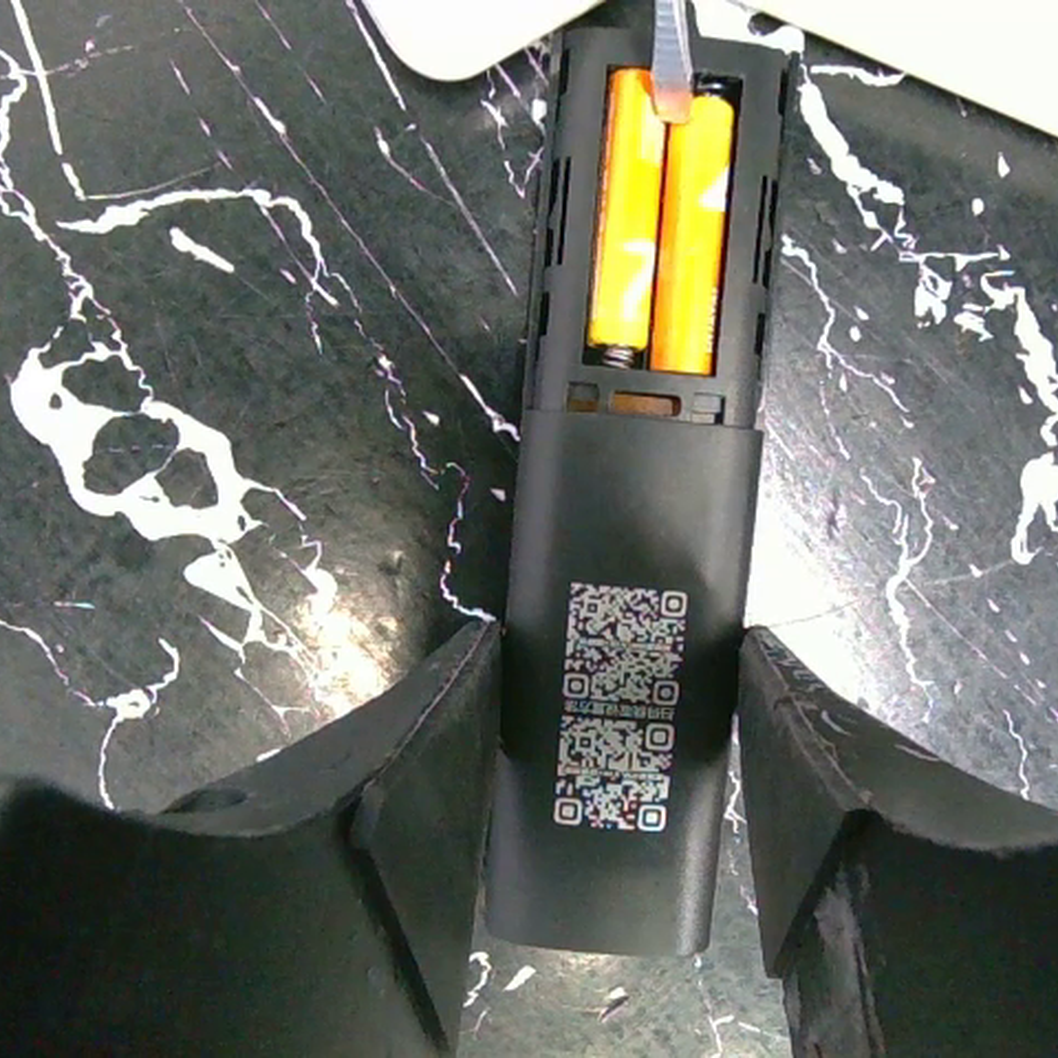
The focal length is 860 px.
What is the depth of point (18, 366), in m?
0.139
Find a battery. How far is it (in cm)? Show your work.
Pixel: (635, 133)
Opposite edges: (615, 364), (641, 72)
Size in pixels = √((641 - 615)² + (364 - 72)²) = 293 px
Physical size ≈ 4.5 cm
Distance = focal length × physical size / size in pixels = 860 × 4.5 / 293 = 13.2 cm
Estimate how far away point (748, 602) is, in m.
0.157
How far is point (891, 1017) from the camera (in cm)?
7.0
